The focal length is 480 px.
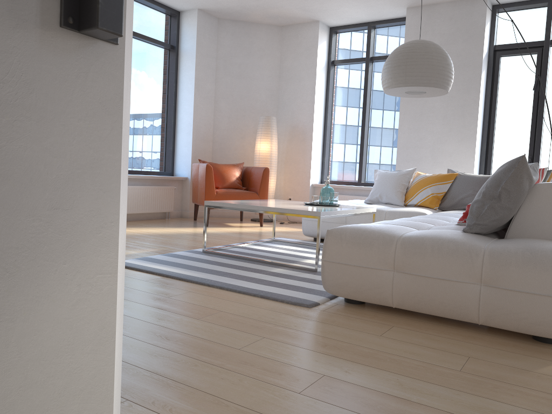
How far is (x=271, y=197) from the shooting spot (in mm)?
7053

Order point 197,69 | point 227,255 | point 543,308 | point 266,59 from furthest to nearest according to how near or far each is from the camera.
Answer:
point 266,59, point 197,69, point 227,255, point 543,308

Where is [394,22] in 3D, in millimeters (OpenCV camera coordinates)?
(1688, -2615, 6790)

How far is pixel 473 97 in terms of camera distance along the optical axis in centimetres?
592

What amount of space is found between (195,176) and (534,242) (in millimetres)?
4825

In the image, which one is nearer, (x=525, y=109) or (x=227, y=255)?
(x=227, y=255)

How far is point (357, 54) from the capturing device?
23.7 ft

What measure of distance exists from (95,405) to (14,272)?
326 mm

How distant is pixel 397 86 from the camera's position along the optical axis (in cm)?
394

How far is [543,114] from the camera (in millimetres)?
5815

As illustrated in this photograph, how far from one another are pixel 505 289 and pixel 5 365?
2.00 m

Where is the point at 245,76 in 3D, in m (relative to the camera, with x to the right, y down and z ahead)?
(-0.47, -2.00, 7.33)

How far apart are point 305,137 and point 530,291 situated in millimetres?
5373

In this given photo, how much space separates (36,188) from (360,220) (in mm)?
4195

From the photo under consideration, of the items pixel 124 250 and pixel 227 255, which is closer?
pixel 124 250

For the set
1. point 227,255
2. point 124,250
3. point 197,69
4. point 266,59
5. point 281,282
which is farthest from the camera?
point 266,59

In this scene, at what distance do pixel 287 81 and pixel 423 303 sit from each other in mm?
5592

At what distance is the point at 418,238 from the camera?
2.39 meters

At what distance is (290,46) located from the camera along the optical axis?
732 cm

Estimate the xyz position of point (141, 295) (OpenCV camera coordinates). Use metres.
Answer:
(-0.73, 0.48, 2.59)

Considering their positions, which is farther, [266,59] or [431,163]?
[266,59]

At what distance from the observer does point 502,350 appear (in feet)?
6.60

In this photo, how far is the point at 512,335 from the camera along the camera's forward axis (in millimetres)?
2234
